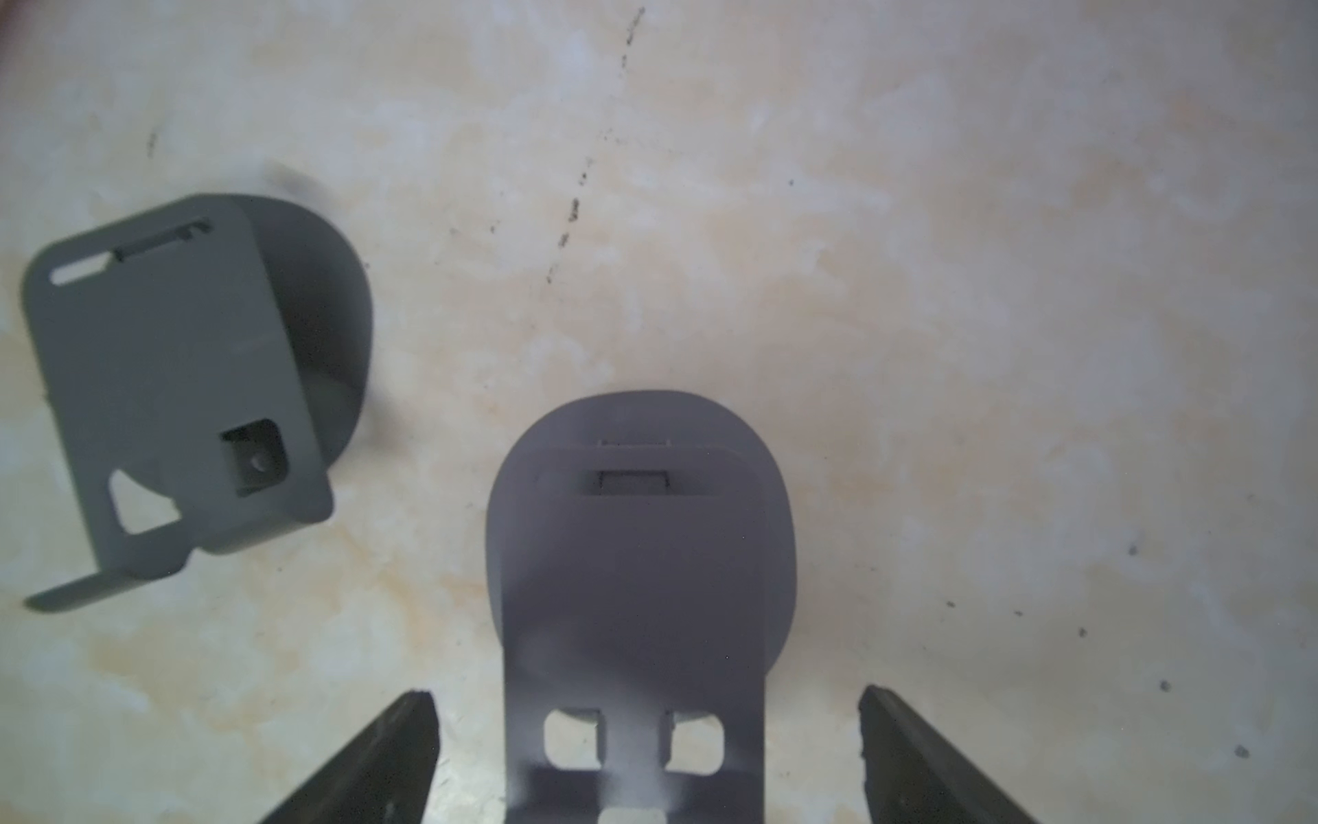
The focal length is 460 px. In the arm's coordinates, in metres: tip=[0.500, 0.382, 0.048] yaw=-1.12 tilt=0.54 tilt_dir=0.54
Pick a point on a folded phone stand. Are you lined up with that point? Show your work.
Folded phone stand: pixel (636, 571)
Where the gripper would land: (654, 685)
Error right in the picture ≈ -0.004 m
Error up in the picture ≈ 0.023 m
Picture right, in the arm's axes = (cos(yaw), sin(yaw)) = (cos(-1.12), sin(-1.12)) = (0.436, -0.900)
Picture up, in the arm's axes = (-sin(yaw), cos(yaw)) = (0.900, 0.436)
Move = error right × picture right + error up × picture up = -0.004 × (0.436, -0.900) + 0.023 × (0.900, 0.436) = (0.019, 0.014) m
Target = tip + move = (0.500, 0.382) + (0.019, 0.014) = (0.519, 0.396) m
Length of the move = √(0.019² + 0.014²) = 0.024 m
Lined up (within 0.02 m)? 0.024 ≥ 0.02, so no
